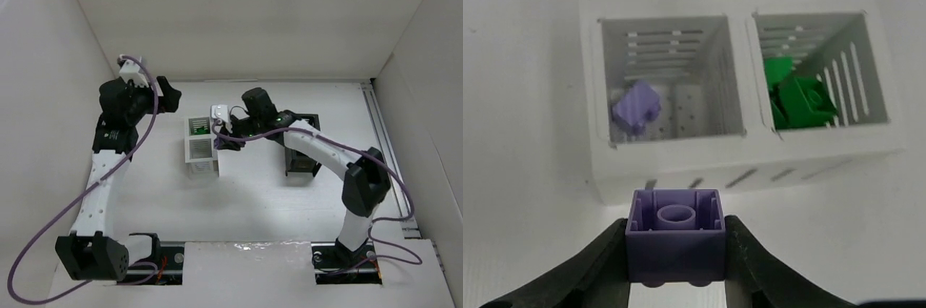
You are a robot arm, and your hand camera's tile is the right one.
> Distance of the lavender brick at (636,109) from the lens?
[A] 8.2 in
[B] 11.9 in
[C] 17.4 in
[B] 11.9 in
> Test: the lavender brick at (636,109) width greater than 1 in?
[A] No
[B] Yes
[B] Yes
